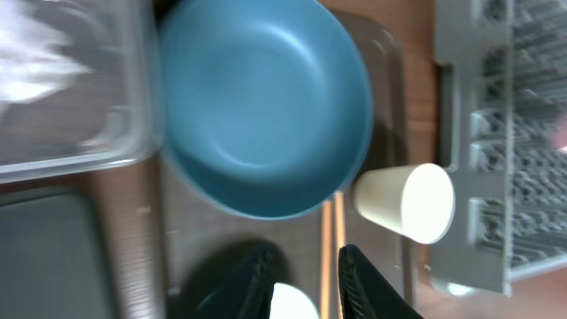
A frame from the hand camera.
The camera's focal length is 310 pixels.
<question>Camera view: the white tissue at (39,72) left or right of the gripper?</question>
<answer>Left</answer>
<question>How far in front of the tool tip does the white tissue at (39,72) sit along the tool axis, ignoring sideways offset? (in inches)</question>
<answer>Around 5.5 inches</answer>
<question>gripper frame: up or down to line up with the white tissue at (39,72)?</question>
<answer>Up</answer>
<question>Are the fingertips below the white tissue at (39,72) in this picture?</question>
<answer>Yes</answer>
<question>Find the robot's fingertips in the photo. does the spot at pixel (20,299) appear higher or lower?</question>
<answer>Lower</answer>
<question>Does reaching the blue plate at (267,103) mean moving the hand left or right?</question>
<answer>Left</answer>
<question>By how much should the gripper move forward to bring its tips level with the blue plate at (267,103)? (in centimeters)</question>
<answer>Around 22.5 centimeters</answer>
